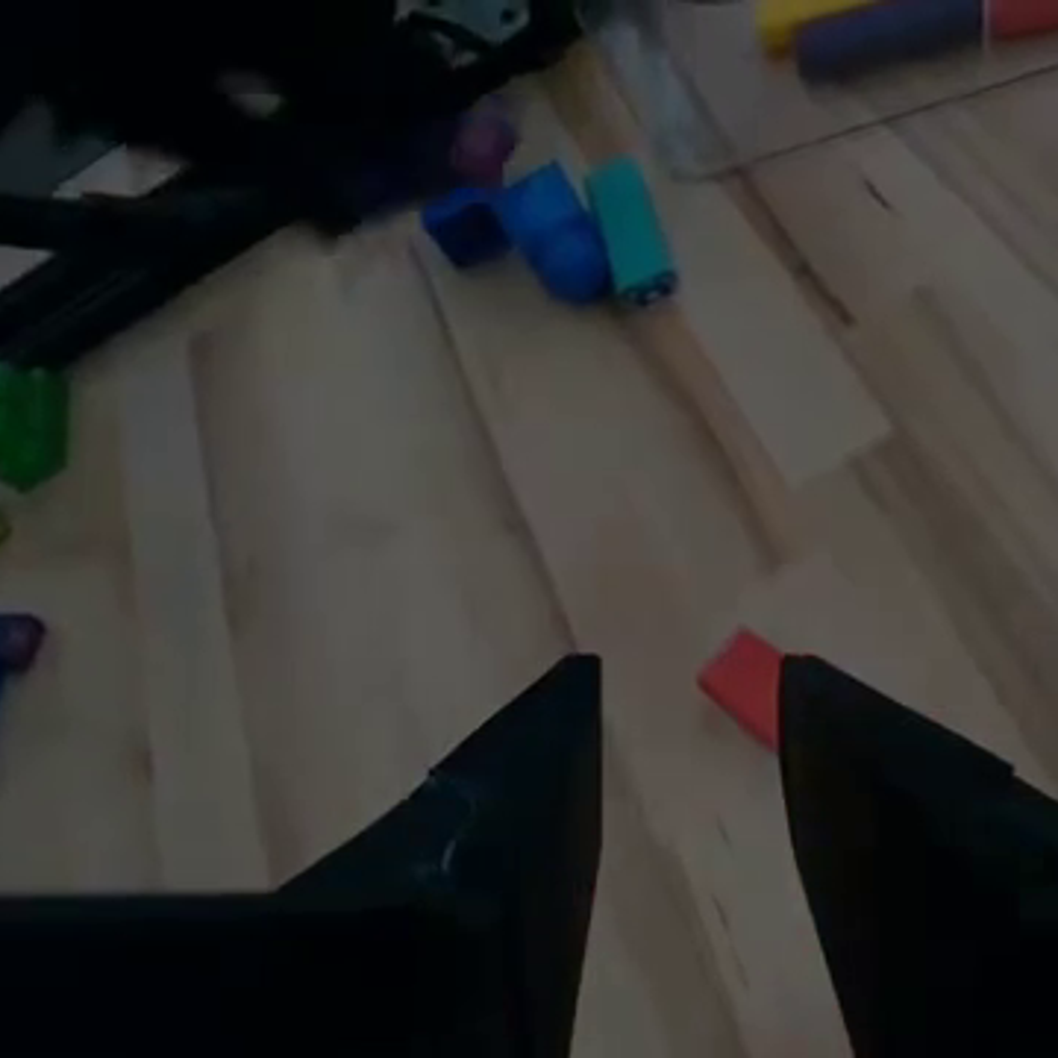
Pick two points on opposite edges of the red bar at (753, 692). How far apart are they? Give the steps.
Real span ≈ 2.4 cm
Endpoints: (732, 715), (784, 659)
Span in the image = √((784 − 732)² + (715 − 659)²) = 76 px
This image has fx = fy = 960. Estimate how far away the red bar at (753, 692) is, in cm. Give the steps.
Distance = focal length × real span ÷ span in the image = 960 × 2.4 ÷ 76 = 30.3 cm
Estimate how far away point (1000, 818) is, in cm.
6.9
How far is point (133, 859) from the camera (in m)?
0.372
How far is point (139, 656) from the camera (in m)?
0.421
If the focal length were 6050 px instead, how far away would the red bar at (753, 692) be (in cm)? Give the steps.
Distance = focal length × real span ÷ span in the image = 6050 × 2.4 ÷ 76 = 191.1 cm
